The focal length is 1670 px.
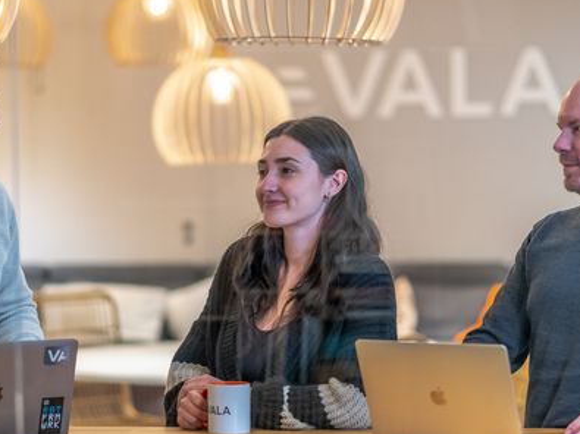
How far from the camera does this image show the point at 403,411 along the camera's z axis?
2.92 meters

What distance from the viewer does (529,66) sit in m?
3.69

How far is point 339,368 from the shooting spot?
127 inches

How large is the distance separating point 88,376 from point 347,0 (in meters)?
1.03

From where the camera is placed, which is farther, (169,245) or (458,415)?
(169,245)

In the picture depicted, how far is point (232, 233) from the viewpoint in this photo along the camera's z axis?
365 centimetres

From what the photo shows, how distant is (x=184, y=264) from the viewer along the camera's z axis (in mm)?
3763

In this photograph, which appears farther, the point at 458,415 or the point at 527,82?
the point at 527,82

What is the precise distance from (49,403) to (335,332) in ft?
1.92

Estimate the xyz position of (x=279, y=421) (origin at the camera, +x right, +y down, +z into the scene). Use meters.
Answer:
(-0.02, 0.39, 3.16)

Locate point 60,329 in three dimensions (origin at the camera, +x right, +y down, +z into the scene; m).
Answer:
(-0.54, 0.27, 3.92)

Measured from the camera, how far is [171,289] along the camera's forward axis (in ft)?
12.4

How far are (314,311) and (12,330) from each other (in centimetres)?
65

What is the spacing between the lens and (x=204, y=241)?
374 cm

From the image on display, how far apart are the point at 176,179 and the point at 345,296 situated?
2.10ft

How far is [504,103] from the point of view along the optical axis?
12.1 feet

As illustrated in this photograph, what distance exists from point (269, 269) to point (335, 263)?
0.14 meters

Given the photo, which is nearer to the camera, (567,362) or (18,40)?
(567,362)

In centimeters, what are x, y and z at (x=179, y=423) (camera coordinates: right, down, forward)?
(-21, 40, 321)

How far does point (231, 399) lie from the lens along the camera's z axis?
3091 mm

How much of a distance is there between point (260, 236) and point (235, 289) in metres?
0.12
